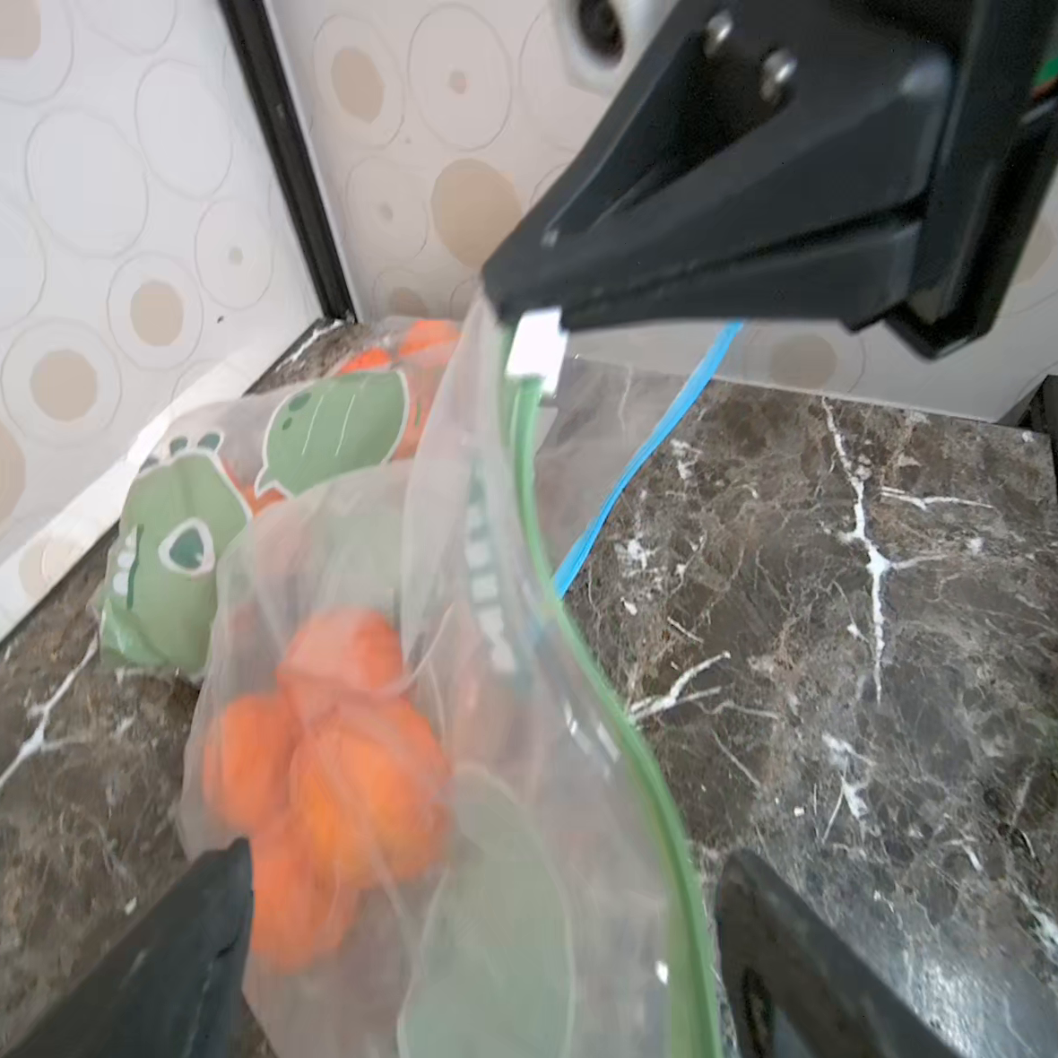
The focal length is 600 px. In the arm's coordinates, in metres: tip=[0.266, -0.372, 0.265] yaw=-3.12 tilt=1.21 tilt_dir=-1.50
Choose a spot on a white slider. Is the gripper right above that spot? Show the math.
White slider: at (536, 338)
Spot straight below the gripper: (554, 1036)
Gap right in the picture ≈ 0.017 m (as if seen from straight overhead; perspective puts the point's pixel left of the landing spot)
Gap up in the picture ≈ 0.087 m
Picture right, in the arm's axes = (cos(yaw), sin(yaw)) = (cos(-3.12), sin(-3.12)) = (-1.000, -0.022)
Picture up, in the arm's axes = (-sin(yaw), cos(yaw)) = (0.022, -1.000)
Move = gap right × picture right + gap up × picture up = 0.017 × (-1.000, -0.022) + 0.087 × (0.022, -1.000) = (-0.015, -0.087) m
Goal = tip + move = (0.266, -0.372) + (-0.015, -0.087) = (0.251, -0.459) m
Distance to move = √((-0.015)² + (-0.087)²) = 0.088 m
Lined up (within 0.02 m)? 0.088 ≥ 0.02, so no
